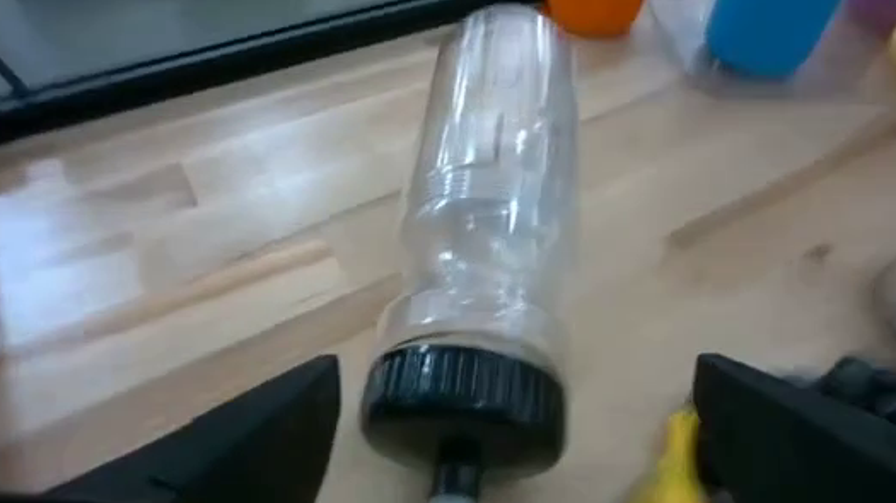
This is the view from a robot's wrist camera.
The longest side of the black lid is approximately two inches.
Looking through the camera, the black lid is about five inches away.
